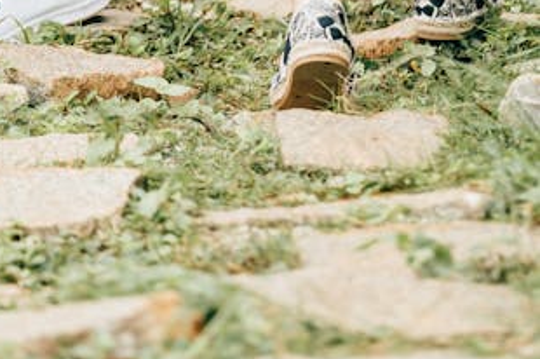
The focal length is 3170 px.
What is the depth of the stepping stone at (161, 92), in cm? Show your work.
Edge pixels: (134, 85), (196, 96)
Physical span ≈ 8.9 cm
Span in pixels = √((196 − 134)² + (96 − 85)²) = 63 px
Distance = focal length × physical span ÷ span in pixels = 3170 × 8.9 ÷ 63 = 447.8 cm
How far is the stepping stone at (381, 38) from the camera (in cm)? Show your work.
Edge pixels: (354, 50), (416, 31)
Physical span ≈ 9.7 cm
Span in pixels = √((416 − 354)² + (50 − 31)²) = 65 px
Distance = focal length × physical span ÷ span in pixels = 3170 × 9.7 ÷ 65 = 473.1 cm
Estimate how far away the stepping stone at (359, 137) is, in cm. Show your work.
Edge pixels: (277, 142), (446, 140)
Physical span ≈ 21.1 cm
Span in pixels = √((446 − 277)² + (142 − 140)²) = 169 px
Distance = focal length × physical span ÷ span in pixels = 3170 × 21.1 ÷ 169 = 395.8 cm
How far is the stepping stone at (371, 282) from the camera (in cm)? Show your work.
Edge pixels: (240, 285), (509, 287)
Physical span ≈ 26.8 cm
Span in pixels = √((509 − 240)² + (287 − 285)²) = 269 px
Distance = focal length × physical span ÷ span in pixels = 3170 × 26.8 ÷ 269 = 315.8 cm
